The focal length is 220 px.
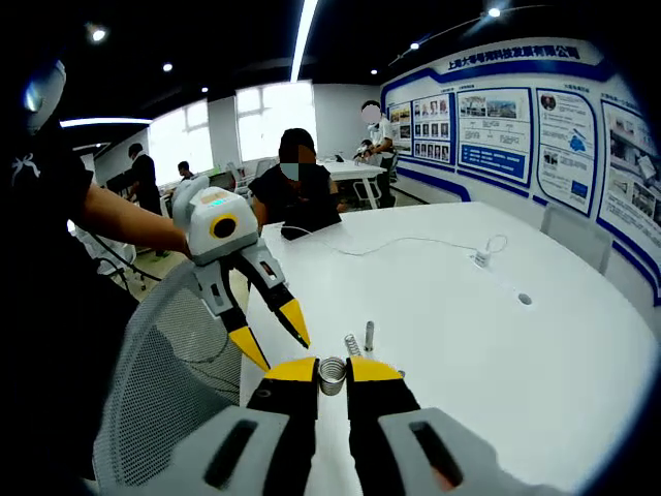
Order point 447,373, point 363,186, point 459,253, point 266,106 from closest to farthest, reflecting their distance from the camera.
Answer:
point 447,373 → point 459,253 → point 363,186 → point 266,106

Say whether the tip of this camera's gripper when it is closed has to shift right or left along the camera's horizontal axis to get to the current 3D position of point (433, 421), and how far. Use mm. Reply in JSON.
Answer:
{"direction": "right", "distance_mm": 26}

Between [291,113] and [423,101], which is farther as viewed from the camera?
[291,113]

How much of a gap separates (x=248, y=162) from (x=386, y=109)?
10.312ft

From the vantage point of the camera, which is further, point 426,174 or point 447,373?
point 426,174

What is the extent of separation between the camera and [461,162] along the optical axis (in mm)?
2314

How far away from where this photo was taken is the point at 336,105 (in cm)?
379.2

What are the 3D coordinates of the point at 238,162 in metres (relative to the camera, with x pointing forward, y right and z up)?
(4.012, -2.042, 1.989)

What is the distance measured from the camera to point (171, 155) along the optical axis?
11.437 ft

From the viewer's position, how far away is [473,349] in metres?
0.283

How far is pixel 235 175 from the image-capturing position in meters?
3.225

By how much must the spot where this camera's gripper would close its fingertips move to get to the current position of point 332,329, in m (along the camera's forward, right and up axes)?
(0.239, -0.008, -0.065)

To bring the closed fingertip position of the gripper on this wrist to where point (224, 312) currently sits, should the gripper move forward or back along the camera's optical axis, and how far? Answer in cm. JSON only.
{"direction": "forward", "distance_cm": 6.0}

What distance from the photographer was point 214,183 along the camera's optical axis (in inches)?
158.59

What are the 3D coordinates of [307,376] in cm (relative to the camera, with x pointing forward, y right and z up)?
(8.2, -1.1, -5.1)

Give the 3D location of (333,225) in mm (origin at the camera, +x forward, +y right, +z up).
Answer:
(789, -4, 111)

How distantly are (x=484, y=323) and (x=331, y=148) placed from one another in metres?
4.594

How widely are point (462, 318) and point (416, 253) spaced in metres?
0.253

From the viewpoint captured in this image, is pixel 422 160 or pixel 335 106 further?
pixel 335 106

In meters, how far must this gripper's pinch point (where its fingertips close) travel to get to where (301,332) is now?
0.076

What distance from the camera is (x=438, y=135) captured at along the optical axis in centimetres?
257.1

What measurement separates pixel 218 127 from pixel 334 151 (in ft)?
8.512

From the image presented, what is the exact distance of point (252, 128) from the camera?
12.290 ft

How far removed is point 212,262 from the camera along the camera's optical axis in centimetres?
20.4

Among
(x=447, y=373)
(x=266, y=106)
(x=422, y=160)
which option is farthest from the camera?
(x=266, y=106)

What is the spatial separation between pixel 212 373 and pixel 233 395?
56 millimetres

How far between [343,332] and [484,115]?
2729mm
